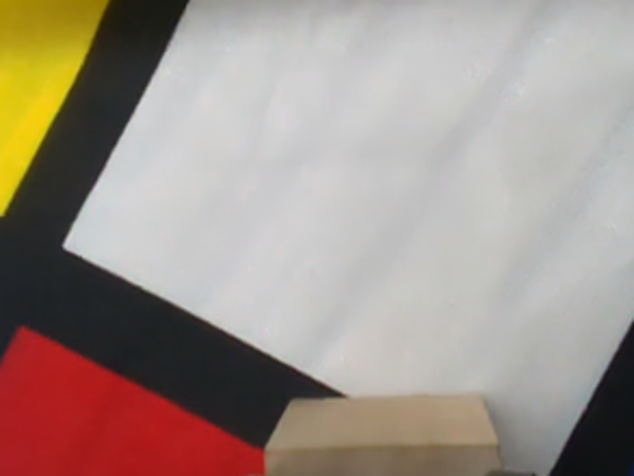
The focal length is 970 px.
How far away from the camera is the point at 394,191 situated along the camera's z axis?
0.981ft

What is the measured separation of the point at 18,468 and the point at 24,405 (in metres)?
0.02

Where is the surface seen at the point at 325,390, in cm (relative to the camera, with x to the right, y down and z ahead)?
(0.3, 4.7, 30.5)

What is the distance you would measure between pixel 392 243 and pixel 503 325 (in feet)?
0.14

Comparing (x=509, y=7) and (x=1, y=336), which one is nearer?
(x=509, y=7)

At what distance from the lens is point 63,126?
30.7cm

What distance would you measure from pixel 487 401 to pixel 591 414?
0.106ft

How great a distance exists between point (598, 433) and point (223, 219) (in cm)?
13.3

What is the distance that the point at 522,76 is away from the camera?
293mm

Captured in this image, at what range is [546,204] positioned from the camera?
0.966ft

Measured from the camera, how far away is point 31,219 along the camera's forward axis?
31.0 centimetres

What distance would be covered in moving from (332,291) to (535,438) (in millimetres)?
78

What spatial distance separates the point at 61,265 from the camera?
310 millimetres

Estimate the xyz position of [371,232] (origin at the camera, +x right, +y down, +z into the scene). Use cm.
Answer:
(1.7, -0.2, 30.0)

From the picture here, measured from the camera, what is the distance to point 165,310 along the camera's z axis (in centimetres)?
30.8

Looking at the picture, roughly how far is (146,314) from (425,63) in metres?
0.12

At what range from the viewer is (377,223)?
30.0 cm

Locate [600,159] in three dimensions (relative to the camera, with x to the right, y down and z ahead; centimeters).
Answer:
(8.7, -2.4, 29.2)

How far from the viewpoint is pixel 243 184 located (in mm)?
303
